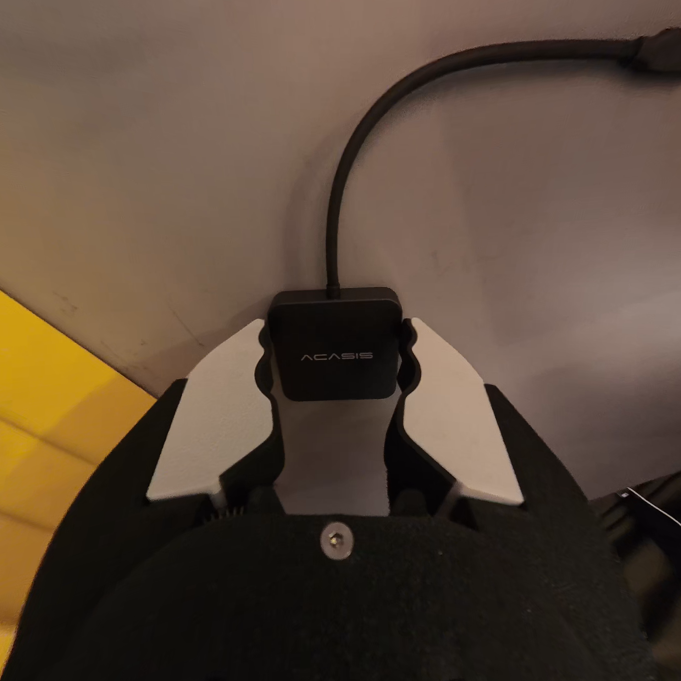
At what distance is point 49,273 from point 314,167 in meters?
0.12

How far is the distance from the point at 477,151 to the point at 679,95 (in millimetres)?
75

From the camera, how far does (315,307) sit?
12.5 centimetres

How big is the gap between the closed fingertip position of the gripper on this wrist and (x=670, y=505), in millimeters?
434

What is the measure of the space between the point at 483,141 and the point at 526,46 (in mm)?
26

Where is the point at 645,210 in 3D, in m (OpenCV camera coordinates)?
(0.138, -0.059, 0.129)

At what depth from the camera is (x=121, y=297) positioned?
0.440 ft

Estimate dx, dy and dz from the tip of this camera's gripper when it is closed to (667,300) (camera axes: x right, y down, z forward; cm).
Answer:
(18.0, -1.3, 1.2)

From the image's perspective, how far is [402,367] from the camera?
4.11 inches

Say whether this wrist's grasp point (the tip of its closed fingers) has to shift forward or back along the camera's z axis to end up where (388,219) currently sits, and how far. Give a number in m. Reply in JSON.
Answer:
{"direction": "back", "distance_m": 0.020}

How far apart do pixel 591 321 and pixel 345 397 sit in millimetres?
144

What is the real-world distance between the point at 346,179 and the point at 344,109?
23mm

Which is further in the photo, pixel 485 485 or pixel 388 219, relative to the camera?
pixel 388 219

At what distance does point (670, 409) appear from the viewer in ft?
0.68

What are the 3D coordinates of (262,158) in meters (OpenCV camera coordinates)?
(-0.030, -0.070, 0.109)

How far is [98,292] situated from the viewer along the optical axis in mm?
132

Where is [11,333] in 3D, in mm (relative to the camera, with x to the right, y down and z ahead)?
(-139, -3, 120)

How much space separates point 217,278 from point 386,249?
0.261ft

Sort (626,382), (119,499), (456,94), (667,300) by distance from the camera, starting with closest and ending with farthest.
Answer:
(119,499) → (456,94) → (667,300) → (626,382)

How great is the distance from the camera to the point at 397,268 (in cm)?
13.6

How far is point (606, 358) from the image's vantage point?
6.93 inches

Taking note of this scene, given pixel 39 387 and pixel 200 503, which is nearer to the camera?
pixel 200 503

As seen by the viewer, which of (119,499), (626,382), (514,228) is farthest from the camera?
(626,382)

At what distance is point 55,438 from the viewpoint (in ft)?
0.37

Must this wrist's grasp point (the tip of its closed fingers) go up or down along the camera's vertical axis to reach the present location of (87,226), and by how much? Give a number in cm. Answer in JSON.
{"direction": "up", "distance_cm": 3.8}

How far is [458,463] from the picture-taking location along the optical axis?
6.6cm

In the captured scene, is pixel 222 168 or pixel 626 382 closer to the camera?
pixel 222 168
